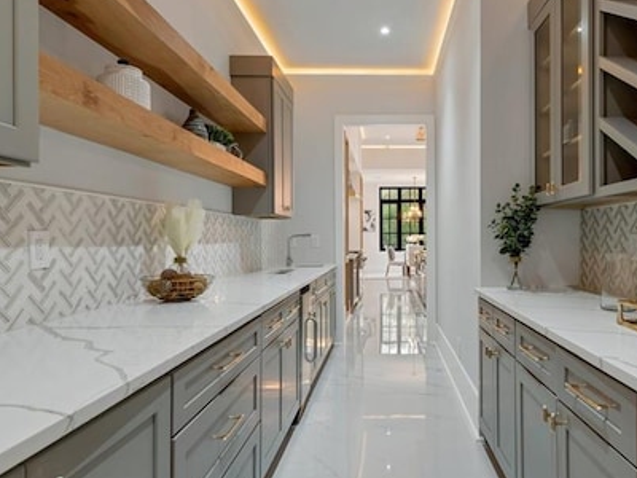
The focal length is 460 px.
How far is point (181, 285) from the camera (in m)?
2.095
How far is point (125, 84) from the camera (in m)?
1.814
